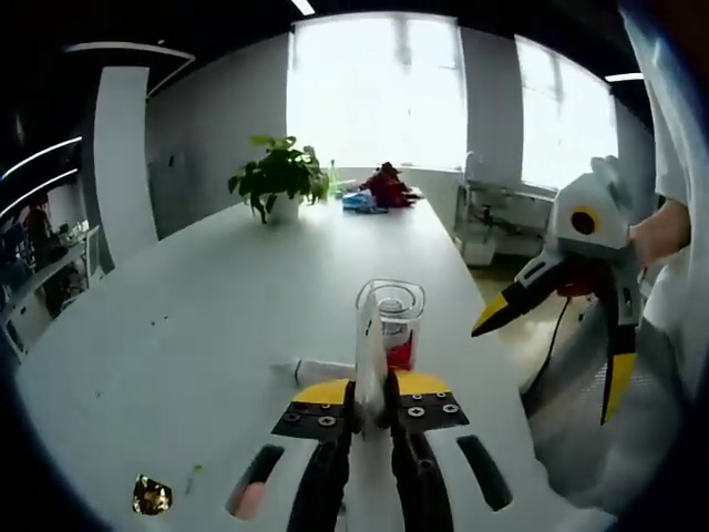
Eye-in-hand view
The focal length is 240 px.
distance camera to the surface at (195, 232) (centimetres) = 85.4
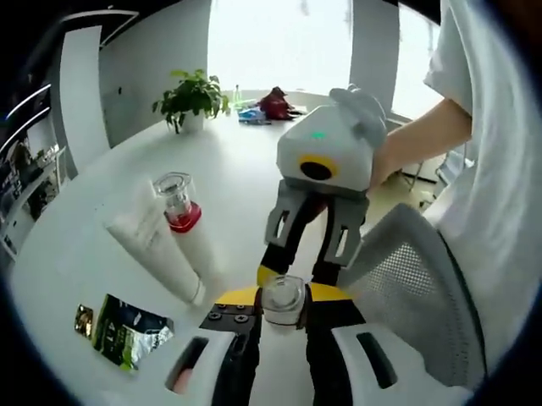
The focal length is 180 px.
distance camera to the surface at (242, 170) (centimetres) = 50.4
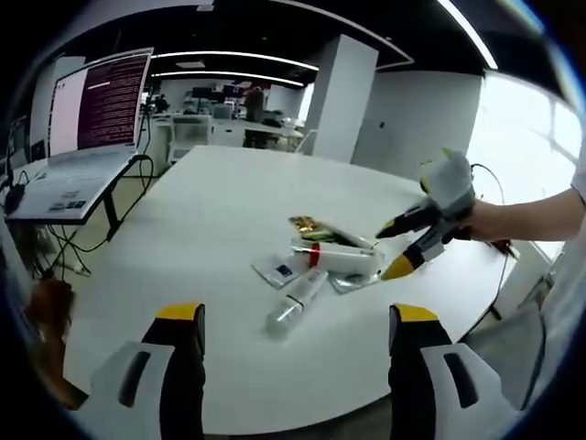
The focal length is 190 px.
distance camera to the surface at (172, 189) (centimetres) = 47.1
